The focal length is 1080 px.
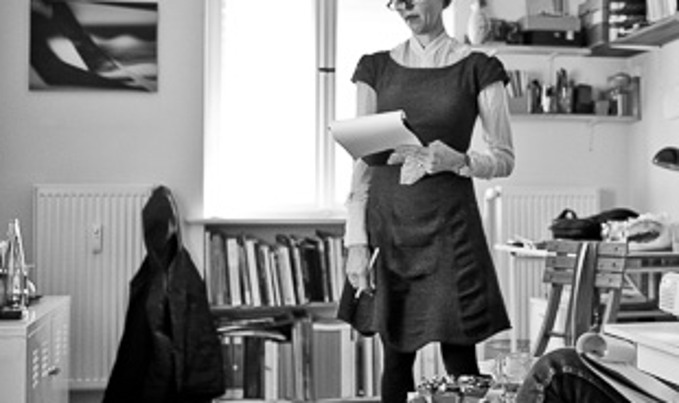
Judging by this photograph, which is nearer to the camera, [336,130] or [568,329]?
[336,130]

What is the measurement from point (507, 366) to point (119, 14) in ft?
9.63

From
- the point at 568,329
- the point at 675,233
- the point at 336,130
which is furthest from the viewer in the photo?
the point at 675,233

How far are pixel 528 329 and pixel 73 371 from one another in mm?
1925

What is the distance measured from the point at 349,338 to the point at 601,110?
152cm

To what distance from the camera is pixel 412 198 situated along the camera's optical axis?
8.99 ft

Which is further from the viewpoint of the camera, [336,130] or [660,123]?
[660,123]

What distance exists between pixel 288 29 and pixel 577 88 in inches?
52.8

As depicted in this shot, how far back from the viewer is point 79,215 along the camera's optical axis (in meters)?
4.58

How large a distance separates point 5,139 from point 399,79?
7.80ft

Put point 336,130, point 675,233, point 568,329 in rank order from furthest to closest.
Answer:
point 675,233
point 568,329
point 336,130

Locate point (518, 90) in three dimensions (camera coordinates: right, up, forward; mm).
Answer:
(802, 498, 4779)

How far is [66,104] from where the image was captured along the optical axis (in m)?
4.68

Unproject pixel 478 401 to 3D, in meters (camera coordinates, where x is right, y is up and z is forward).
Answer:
(0.27, -0.38, 2.04)

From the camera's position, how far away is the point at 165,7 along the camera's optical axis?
473cm

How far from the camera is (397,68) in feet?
9.30

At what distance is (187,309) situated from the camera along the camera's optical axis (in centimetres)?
443

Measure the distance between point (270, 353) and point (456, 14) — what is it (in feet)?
5.71

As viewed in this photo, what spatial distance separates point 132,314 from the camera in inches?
175

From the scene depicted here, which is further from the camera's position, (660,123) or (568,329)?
(660,123)

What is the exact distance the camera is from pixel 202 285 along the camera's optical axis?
450 centimetres

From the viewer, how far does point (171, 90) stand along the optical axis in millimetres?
4727

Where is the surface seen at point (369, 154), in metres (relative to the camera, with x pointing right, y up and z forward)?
(0.08, 0.12, 2.77)
